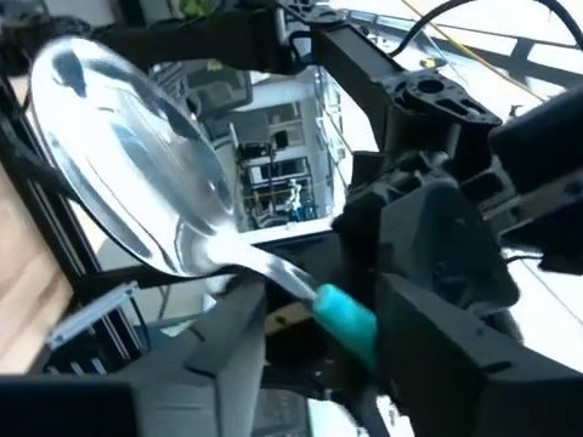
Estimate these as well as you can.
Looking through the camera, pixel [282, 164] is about 180.0 inches away.
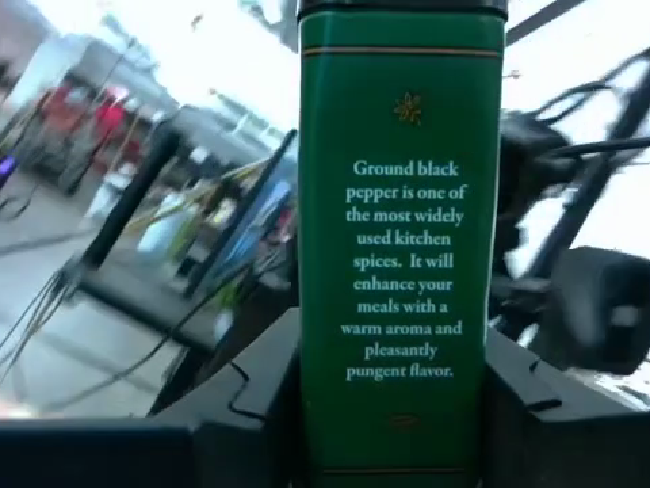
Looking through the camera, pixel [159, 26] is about 172.2 inches away.
